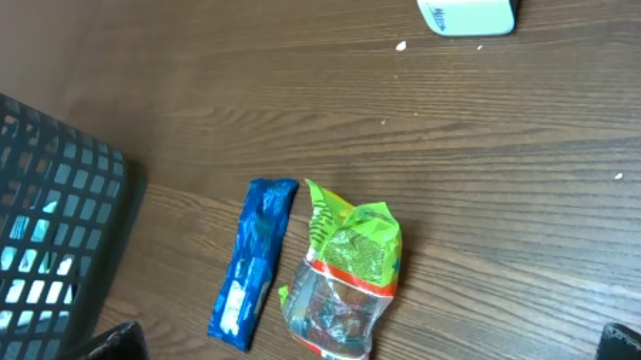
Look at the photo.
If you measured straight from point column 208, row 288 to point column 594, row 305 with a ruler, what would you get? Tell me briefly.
Straight line: 41.4 centimetres.
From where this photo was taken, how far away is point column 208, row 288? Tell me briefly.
56.5 centimetres or so.
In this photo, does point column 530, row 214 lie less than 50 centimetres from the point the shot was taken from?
yes
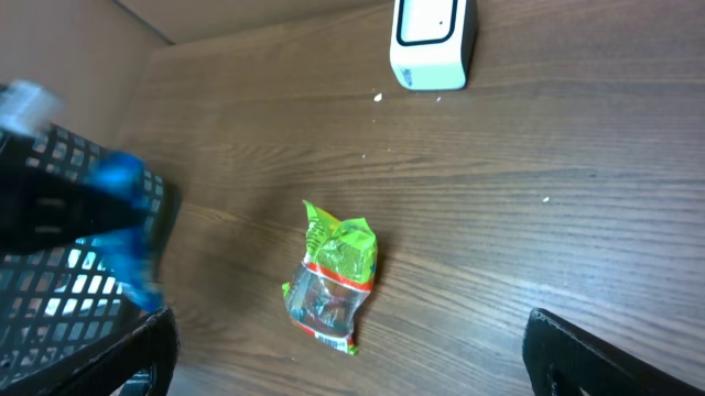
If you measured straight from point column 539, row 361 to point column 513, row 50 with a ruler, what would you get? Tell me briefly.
Straight line: 42.9 centimetres.
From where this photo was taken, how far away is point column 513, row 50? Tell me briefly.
42.5 centimetres or so.
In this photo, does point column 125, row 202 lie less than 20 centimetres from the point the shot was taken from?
no
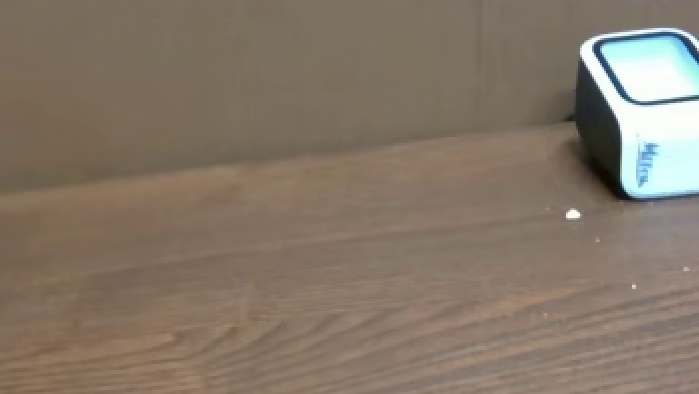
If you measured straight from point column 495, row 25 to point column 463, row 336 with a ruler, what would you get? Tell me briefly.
Straight line: 32.5 centimetres.
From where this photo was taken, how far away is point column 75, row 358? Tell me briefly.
37.8 centimetres or so.
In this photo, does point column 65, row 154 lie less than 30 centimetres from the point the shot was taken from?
no
